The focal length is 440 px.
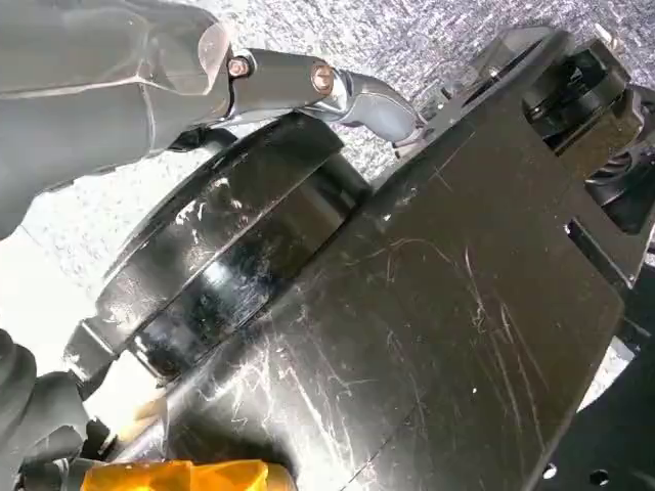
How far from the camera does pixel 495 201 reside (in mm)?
218

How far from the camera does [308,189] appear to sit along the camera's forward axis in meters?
0.180

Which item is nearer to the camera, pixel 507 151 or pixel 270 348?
pixel 270 348

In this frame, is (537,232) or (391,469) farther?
(537,232)

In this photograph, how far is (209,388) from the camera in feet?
0.492

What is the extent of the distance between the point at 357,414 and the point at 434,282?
0.063 meters

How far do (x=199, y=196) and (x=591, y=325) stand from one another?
20.3 centimetres

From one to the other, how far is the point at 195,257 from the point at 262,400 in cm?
5.6

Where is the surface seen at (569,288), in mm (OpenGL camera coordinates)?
(122, -22, -229)

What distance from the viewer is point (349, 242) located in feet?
0.570

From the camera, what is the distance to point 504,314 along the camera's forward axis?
20.2 cm

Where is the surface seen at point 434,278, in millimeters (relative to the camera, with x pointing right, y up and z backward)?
(44, -14, -188)

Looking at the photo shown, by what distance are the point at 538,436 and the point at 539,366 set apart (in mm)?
30

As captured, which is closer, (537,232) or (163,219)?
(163,219)

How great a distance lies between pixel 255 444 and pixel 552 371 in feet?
0.463

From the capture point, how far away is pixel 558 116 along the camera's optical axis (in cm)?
28.2

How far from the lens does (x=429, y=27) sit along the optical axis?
3.218 ft

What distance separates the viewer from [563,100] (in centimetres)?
28.5

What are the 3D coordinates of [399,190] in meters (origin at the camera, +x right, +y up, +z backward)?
(0.030, 0.023, -0.191)

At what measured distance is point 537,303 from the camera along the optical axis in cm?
21.4

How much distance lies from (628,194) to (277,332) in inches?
10.13
